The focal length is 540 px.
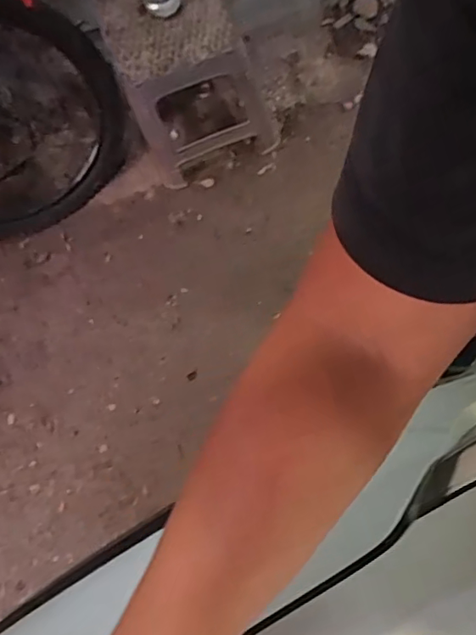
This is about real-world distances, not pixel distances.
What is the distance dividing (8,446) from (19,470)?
0.231 ft

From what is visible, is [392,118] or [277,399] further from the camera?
[277,399]

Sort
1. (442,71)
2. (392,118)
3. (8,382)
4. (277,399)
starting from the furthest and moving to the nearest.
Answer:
(8,382) → (277,399) → (392,118) → (442,71)

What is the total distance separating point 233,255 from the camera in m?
1.524

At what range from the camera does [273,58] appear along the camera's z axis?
1613 millimetres

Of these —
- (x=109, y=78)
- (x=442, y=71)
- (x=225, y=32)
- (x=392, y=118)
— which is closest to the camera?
(x=442, y=71)

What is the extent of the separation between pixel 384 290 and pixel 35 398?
145.8cm

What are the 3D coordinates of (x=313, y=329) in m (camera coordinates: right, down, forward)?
(0.036, 0.006, 0.245)

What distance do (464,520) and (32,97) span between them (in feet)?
5.412

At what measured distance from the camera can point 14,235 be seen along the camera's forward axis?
5.312ft

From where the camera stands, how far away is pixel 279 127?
5.225 ft

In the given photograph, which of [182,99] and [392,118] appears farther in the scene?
[182,99]

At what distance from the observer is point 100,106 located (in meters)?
1.450

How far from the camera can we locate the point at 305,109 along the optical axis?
1588mm

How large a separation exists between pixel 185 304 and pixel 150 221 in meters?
0.257

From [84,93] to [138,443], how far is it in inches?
41.36

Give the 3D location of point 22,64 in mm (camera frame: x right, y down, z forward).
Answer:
(-560, -672, 1543)

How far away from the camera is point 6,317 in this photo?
1599 millimetres

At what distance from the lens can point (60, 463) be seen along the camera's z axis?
1.458m

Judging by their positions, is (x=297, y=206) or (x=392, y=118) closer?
(x=392, y=118)

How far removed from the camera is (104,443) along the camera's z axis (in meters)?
1.445

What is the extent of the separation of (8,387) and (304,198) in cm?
96.5

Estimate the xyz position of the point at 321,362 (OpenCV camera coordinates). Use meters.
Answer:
(0.039, 0.021, 0.246)
